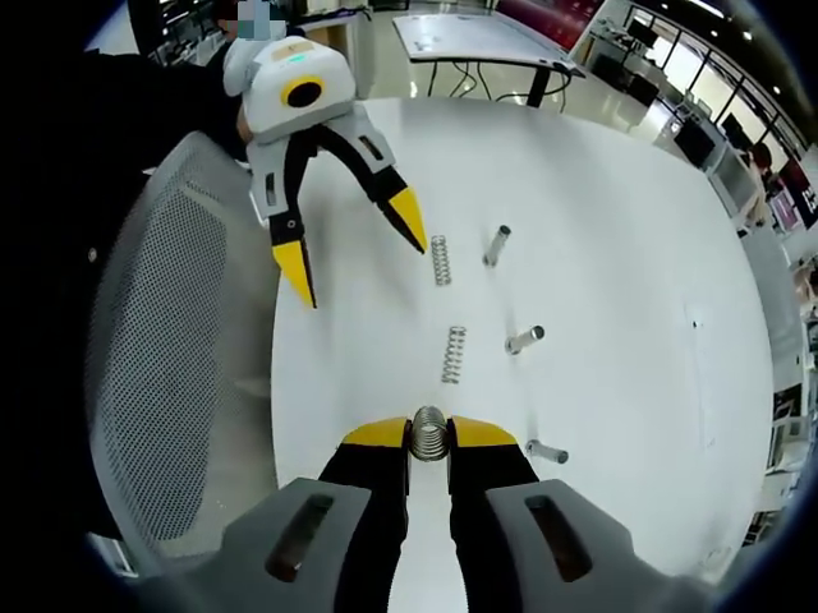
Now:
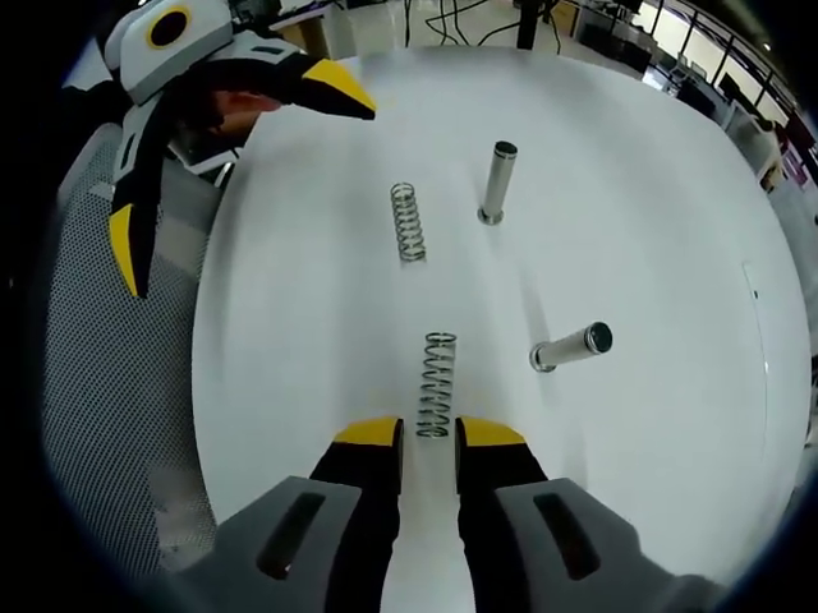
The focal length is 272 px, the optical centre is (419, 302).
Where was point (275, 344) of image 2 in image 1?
[353, 327]
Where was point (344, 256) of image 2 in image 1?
[400, 277]
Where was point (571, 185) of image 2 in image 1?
[546, 242]
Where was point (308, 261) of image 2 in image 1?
[376, 277]
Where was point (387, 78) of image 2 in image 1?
[424, 131]
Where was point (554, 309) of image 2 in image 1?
[522, 320]
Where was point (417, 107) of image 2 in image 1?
[447, 168]
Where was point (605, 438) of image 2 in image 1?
[550, 400]
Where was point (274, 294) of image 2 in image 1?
[351, 296]
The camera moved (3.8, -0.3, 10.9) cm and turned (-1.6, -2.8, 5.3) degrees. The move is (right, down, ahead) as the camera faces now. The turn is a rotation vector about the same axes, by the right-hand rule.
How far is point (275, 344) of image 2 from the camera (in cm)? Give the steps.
In image 1: (353, 327)
Lens distortion: too large to triangulate
Depth by eye ≈ 14.5 cm
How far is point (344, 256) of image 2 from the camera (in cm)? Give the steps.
In image 1: (400, 277)
Lens distortion: small
Without the rotation = (400, 277) rotated by (1.6, 2.8, -5.3) degrees = (411, 271)
Parallax in x = 411 - 344 = 67 px
Pixels from centre = 411 - 419 = -8 px
Depth = (focal length × move right - pixels from centre × move ahead) / parallax = (272 × 3.8 - (-8) × 10.9) / 67 = (1033.6 - (-87.2)) / 67 = 1120.8 / 67 = 16.7 cm
